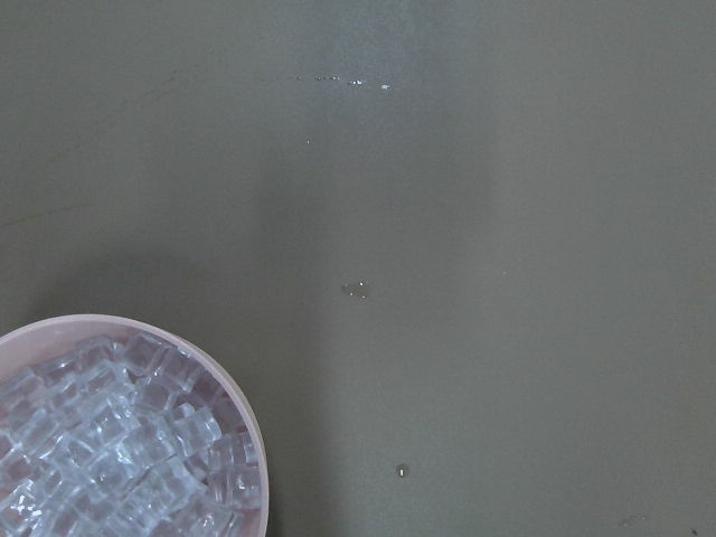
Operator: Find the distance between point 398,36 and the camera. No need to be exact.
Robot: Depth: 391mm.
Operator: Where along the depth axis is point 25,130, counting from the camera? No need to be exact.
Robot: Somewhere near 391mm.
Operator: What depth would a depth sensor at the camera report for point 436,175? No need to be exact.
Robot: 384mm or so.
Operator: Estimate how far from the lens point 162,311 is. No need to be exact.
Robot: 382mm.
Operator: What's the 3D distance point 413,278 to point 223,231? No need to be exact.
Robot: 145mm
